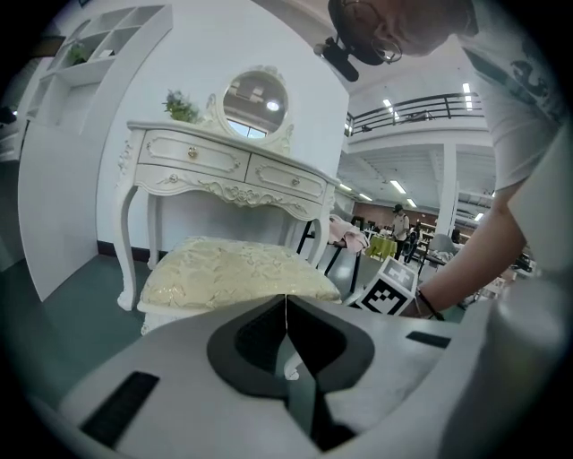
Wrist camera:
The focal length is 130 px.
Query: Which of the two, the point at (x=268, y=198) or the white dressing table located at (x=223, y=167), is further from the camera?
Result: the point at (x=268, y=198)
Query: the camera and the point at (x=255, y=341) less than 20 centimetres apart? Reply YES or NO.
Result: YES
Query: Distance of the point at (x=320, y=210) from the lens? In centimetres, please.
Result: about 68.7 centimetres
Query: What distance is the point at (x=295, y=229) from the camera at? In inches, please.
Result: about 41.7 inches
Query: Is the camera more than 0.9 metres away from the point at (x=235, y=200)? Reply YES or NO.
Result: NO
